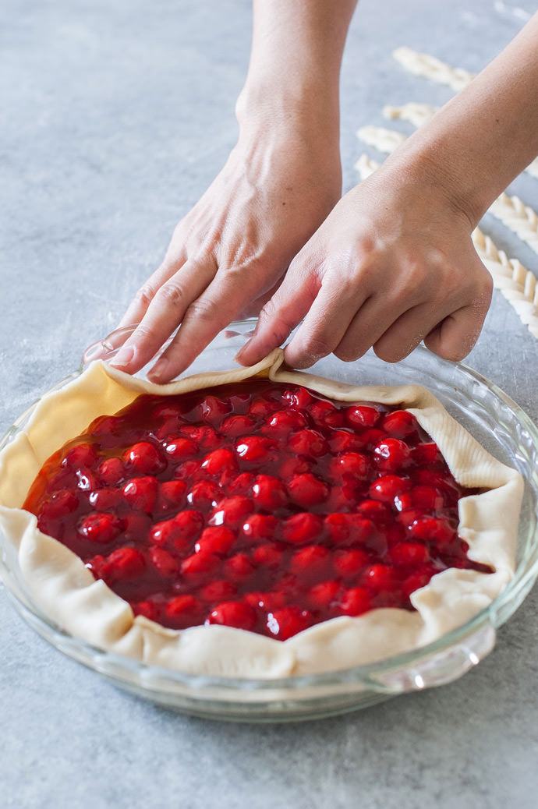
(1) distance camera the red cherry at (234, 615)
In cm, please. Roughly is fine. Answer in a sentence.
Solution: In camera coordinates, the red cherry at (234, 615) has a depth of 51 cm.
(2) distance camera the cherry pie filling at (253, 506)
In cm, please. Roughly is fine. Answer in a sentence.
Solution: In camera coordinates, the cherry pie filling at (253, 506) has a depth of 56 cm.
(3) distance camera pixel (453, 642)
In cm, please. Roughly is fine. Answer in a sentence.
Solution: In camera coordinates, pixel (453, 642) has a depth of 50 cm.
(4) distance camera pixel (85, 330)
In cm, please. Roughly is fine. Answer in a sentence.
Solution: In camera coordinates, pixel (85, 330) has a depth of 74 cm.
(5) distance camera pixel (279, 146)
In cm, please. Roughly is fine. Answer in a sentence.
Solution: In camera coordinates, pixel (279, 146) has a depth of 69 cm.
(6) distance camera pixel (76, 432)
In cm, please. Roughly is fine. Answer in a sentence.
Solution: In camera coordinates, pixel (76, 432) has a depth of 62 cm.
